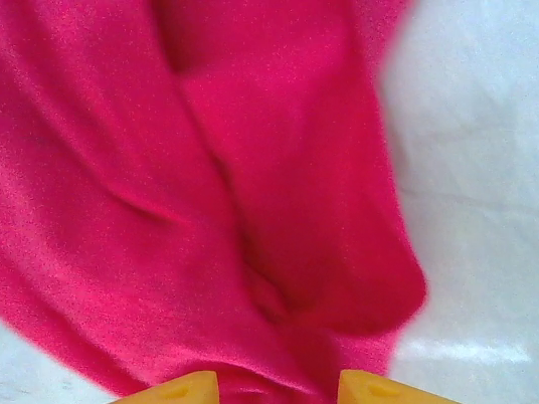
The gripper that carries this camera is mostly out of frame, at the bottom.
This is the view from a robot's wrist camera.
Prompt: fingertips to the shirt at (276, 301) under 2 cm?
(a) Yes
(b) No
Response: b

